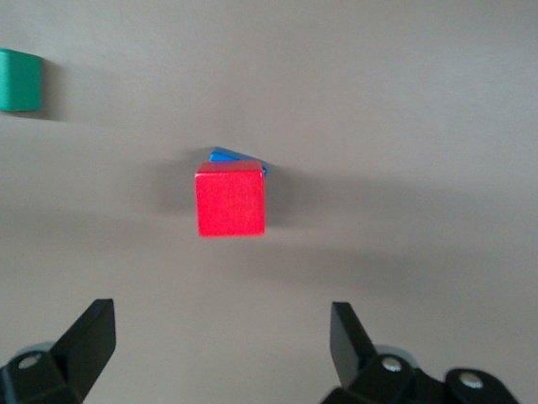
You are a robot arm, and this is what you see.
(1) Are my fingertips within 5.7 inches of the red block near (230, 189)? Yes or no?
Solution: Yes
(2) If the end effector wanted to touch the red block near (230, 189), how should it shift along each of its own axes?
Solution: Left 0.1 inches / up 1.5 inches / forward 4.2 inches
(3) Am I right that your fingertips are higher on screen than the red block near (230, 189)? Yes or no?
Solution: No
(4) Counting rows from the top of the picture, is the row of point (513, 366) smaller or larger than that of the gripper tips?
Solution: Larger
